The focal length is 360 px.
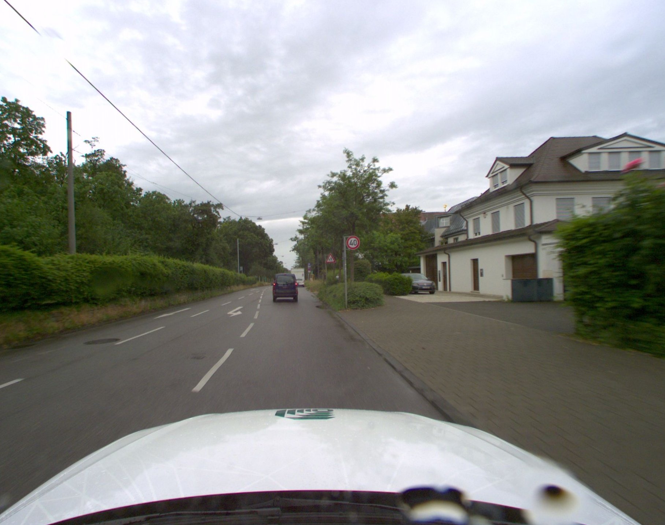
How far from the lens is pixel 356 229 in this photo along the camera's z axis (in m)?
22.0

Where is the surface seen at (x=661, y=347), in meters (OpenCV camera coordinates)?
(5.21, 1.35, 6.19)

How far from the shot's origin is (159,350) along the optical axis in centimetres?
736

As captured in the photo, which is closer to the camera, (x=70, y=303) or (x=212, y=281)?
(x=70, y=303)

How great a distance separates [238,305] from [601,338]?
15985mm

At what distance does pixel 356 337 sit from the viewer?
8.90 meters

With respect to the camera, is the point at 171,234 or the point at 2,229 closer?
the point at 2,229

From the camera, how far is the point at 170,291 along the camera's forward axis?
21.7 metres

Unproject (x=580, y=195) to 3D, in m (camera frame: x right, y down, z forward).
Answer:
(13.46, -3.62, 21.13)

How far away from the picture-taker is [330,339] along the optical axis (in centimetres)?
853

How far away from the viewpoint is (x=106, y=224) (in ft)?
102

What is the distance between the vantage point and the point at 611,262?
709 centimetres

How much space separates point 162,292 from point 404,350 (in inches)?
698

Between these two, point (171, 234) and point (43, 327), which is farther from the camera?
point (171, 234)

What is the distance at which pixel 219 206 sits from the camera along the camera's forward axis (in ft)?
194

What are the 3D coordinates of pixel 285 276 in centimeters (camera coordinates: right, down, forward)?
(-336, 97, 2402)

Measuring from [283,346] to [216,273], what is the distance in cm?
2649

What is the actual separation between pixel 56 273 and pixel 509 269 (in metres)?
21.5

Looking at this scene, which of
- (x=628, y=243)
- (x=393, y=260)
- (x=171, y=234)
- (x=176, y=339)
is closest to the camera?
(x=628, y=243)

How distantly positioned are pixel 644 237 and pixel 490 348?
2820mm

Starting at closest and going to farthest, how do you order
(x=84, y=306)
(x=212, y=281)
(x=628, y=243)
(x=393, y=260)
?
(x=628, y=243)
(x=84, y=306)
(x=212, y=281)
(x=393, y=260)

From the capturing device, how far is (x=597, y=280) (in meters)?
7.39

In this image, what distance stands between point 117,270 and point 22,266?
5.49 meters
